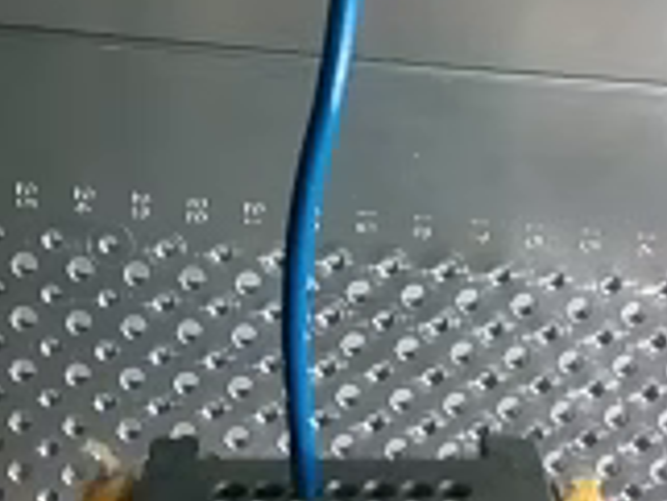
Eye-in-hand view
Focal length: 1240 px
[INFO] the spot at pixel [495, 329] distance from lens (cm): 45.5
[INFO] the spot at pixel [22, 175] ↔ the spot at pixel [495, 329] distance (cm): 17.7
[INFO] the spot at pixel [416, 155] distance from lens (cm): 43.7
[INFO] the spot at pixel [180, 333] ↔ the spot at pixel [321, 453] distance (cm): 6.7
